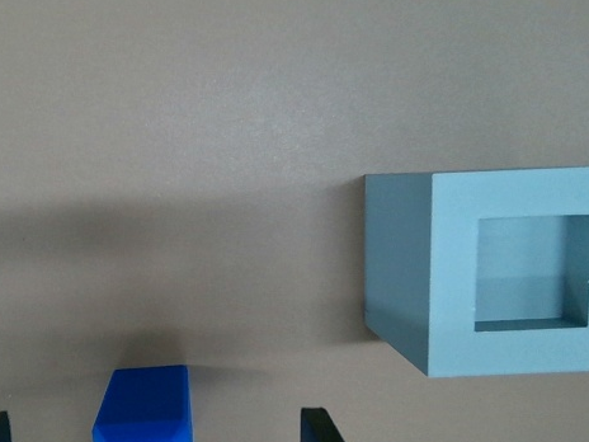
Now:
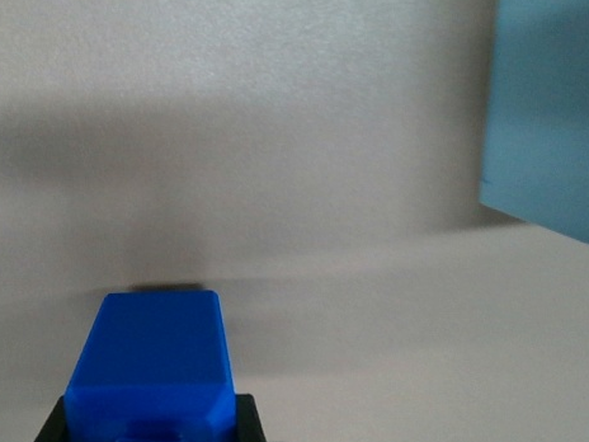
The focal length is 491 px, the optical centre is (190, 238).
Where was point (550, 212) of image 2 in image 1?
[389, 333]
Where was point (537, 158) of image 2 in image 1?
[383, 298]
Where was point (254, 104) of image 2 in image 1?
[214, 254]
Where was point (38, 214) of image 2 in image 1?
[71, 317]
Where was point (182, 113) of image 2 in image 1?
[168, 258]
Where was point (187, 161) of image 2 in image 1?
[170, 288]
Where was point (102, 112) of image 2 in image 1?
[117, 255]
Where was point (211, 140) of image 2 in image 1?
[186, 275]
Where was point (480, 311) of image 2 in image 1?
[373, 398]
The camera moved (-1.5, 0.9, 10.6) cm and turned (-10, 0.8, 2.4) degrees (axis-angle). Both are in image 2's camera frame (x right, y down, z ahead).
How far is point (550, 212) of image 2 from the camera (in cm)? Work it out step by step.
Same point in image 1: (389, 333)
Lens distortion: small
Corrected for the turn = (389, 333) rotated by (10, -0.8, -2.4) degrees = (380, 238)
Parallax in x = 380 − 550 = -170 px
Pixels from centre = 380 − 190 = 190 px
Depth = (focal length × move right − pixels from centre × move ahead) / parallax = (491 × (-1.5) − 190 × 10.6) / (-170) = (-736.5 − 2014) / (-170) = -2750.5 / (-170) = 16.2 cm
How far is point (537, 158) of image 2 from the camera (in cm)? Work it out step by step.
Same point in image 1: (383, 298)
Lens distortion: small
Corrected for the turn = (383, 298) rotated by (10, -0.8, -2.4) degrees = (375, 204)
Parallax in x = 375 − 537 = -162 px
Pixels from centre = 375 − 190 = 185 px
Depth = (focal length × move right − pixels from centre × move ahead) / parallax = (491 × (-1.5) − 185 × 10.6) / (-162) = (-736.5 − 1961) / (-162) = -2697.5 / (-162) = 16.7 cm
